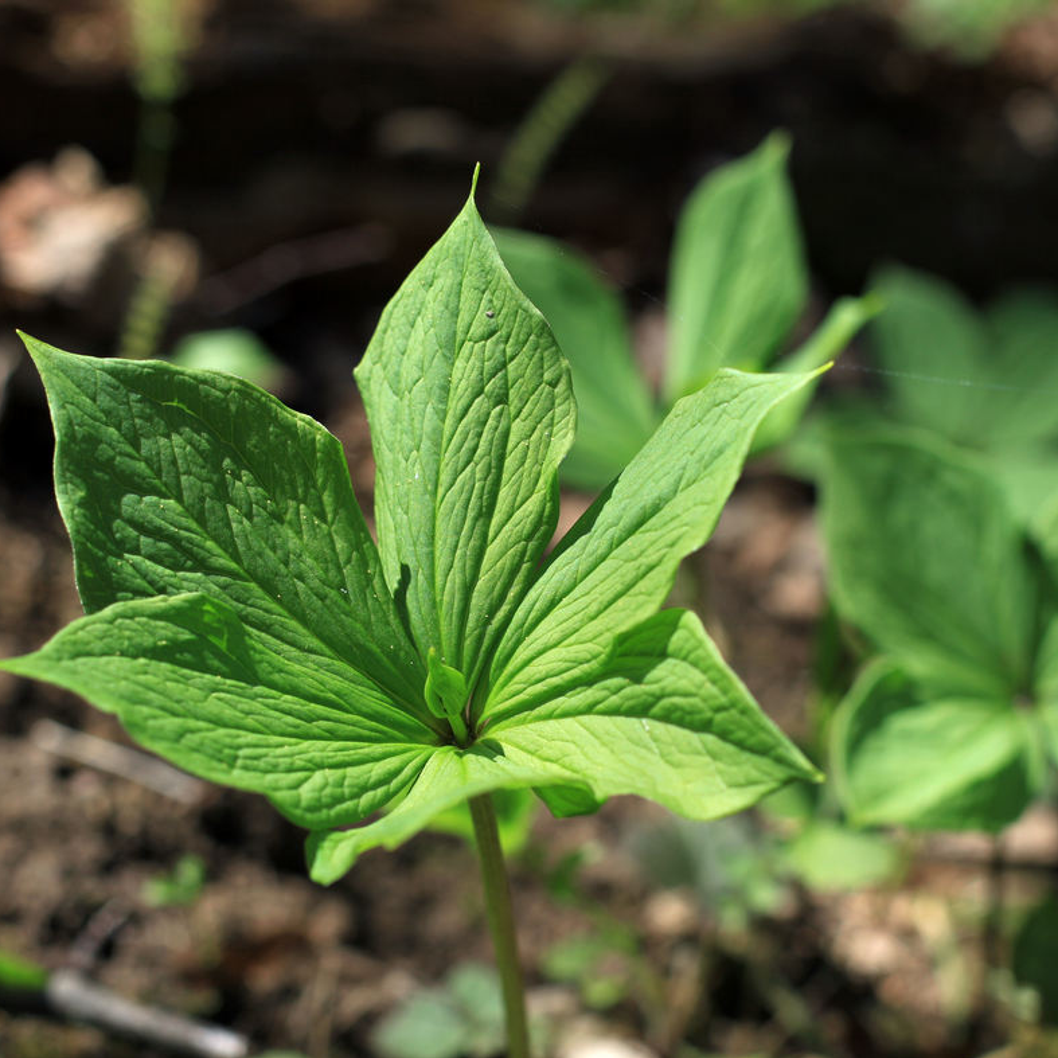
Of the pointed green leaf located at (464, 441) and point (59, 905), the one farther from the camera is point (59, 905).
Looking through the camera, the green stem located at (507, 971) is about 0.258 m away.
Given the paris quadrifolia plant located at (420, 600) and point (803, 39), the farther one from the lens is point (803, 39).
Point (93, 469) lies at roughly 0.216 m from the camera.
